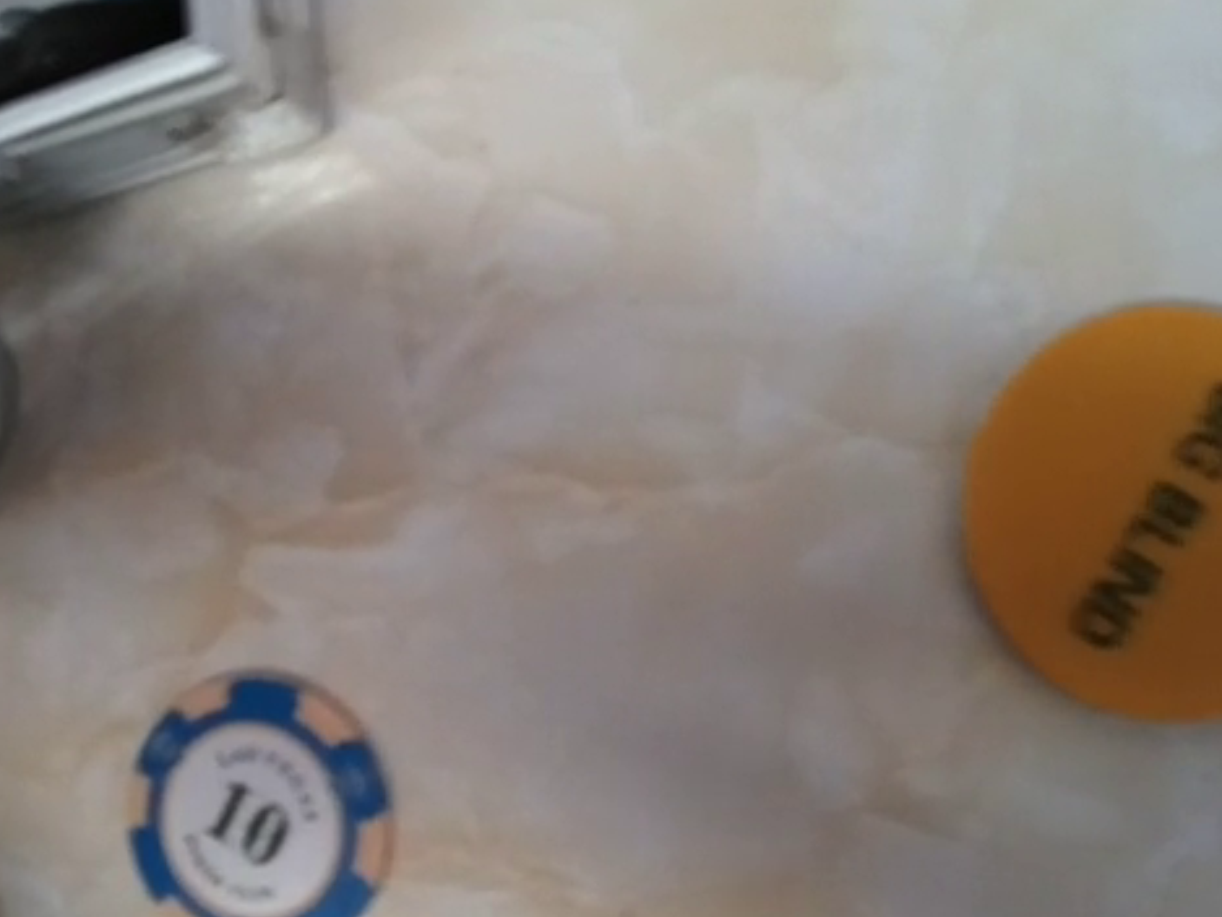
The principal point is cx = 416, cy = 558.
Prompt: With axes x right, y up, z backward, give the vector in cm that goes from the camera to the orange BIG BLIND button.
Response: (8.1, 1.1, -14.3)

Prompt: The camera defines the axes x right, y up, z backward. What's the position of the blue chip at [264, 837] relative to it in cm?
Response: (-2.1, -3.9, -18.2)

